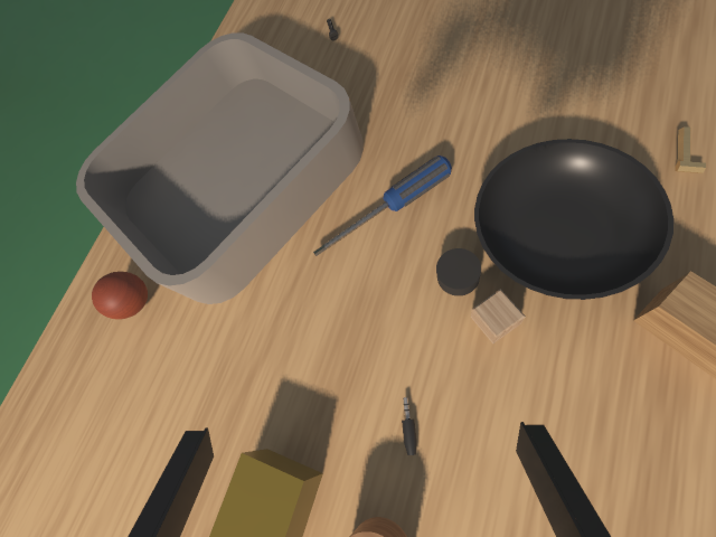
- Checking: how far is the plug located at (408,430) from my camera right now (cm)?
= 24.9
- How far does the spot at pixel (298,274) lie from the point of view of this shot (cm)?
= 31.6
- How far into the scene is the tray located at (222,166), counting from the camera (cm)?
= 37.3
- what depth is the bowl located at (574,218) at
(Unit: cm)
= 27.7
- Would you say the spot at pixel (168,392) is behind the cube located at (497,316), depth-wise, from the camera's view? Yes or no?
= Yes
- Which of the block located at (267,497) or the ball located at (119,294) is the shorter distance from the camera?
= block
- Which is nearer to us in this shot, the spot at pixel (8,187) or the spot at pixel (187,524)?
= spot at pixel (187,524)
